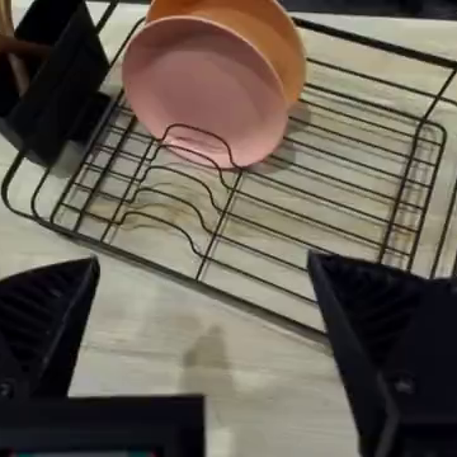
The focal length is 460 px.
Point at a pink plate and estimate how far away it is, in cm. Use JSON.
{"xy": [201, 80], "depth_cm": 46.4}
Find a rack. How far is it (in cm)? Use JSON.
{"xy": [362, 189], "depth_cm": 51.1}
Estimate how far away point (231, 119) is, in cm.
48.6
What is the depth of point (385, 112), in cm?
54.5
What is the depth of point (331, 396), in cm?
43.8
